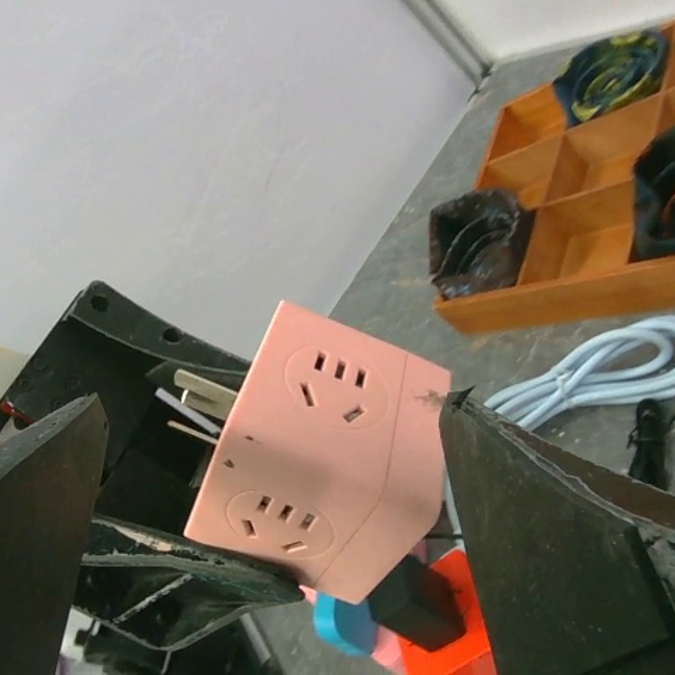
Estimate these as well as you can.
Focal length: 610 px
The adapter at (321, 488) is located 3 cm from the end effector's fingertips.
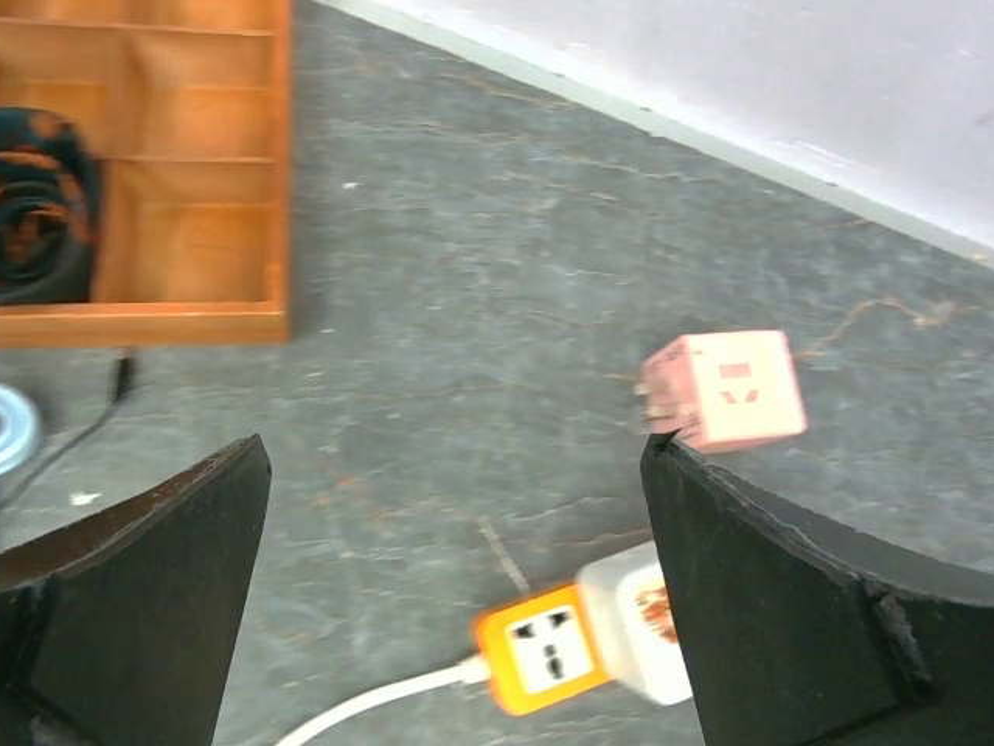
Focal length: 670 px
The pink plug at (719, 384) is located 25 cm from the end effector's fingertips.
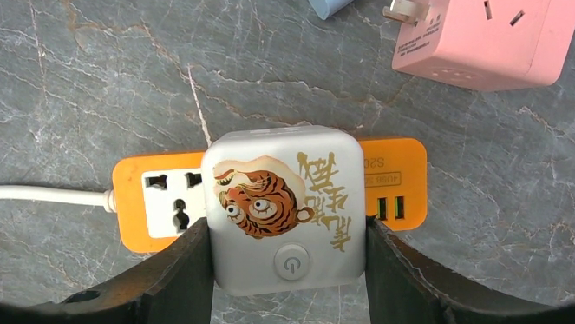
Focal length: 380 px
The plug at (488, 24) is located 12 cm from the end effector's fingertips.
